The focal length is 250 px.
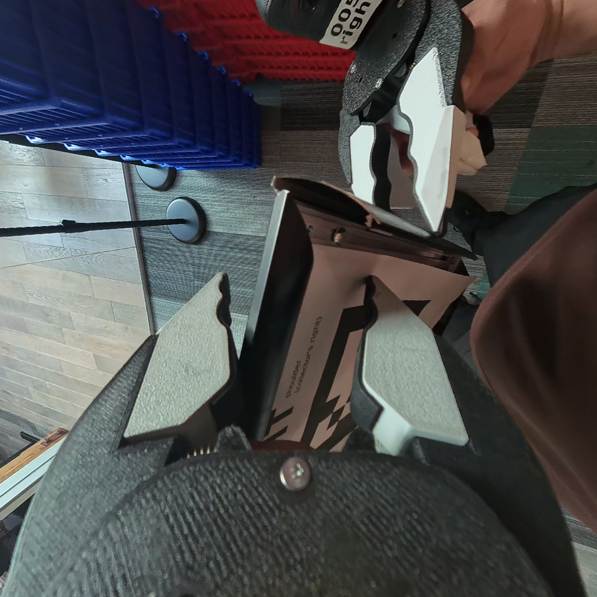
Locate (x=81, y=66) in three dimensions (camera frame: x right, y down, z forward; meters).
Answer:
(-0.392, -0.419, 0.452)

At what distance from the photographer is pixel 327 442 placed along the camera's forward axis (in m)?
0.214

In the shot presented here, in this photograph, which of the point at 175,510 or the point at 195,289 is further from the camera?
the point at 195,289

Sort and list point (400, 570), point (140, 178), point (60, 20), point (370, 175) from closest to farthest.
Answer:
point (400, 570) → point (370, 175) → point (60, 20) → point (140, 178)

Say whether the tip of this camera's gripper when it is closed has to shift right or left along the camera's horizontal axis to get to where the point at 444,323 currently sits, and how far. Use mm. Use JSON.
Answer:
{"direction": "right", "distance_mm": 182}

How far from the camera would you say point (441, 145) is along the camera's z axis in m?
0.133

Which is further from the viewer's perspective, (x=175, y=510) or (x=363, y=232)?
(x=363, y=232)

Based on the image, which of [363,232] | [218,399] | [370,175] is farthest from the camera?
[370,175]

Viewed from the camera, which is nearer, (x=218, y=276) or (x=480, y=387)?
(x=480, y=387)

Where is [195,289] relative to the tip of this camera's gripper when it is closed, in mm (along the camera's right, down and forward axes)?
(-621, -39, 1361)

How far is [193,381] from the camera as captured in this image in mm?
73

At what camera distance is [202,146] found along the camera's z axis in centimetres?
77.9

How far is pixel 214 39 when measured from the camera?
781mm

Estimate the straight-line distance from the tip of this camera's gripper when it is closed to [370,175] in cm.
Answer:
9.1

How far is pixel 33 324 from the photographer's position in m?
2.111

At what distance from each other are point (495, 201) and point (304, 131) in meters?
0.807

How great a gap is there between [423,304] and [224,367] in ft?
0.649

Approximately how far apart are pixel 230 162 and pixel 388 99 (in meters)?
0.988

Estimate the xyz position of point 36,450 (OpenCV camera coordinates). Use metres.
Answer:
(-2.451, 1.416, 2.340)

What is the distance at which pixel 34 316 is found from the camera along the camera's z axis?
2.066 meters

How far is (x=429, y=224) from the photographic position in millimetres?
141

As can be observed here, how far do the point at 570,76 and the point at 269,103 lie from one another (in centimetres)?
103.4

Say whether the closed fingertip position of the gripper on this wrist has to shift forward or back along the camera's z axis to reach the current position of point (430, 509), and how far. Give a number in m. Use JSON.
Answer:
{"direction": "back", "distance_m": 0.107}

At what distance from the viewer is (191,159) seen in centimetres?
95.5

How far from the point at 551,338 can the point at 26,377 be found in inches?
145.38

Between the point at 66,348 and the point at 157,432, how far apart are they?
2.808 metres

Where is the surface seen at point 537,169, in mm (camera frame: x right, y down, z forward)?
(843, -455, 885)
